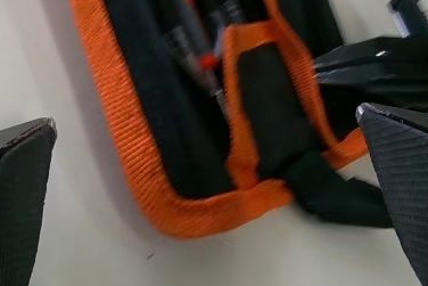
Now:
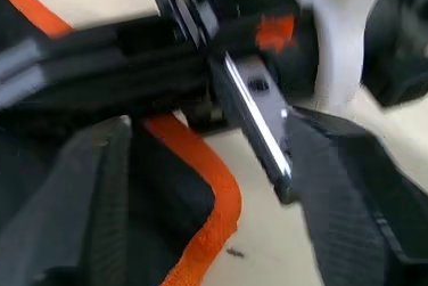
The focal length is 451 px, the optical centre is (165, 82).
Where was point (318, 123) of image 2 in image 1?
on the gripper
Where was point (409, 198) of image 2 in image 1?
on the gripper
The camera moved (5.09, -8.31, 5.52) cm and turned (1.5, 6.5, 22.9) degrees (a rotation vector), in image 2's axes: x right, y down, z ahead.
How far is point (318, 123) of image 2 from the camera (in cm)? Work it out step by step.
In image 1: it moves with the camera, so can't triangulate
Estimated depth ≈ 8.3 cm
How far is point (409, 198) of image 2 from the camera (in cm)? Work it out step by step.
In image 1: it moves with the camera, so can't triangulate
Estimated depth ≈ 6.4 cm
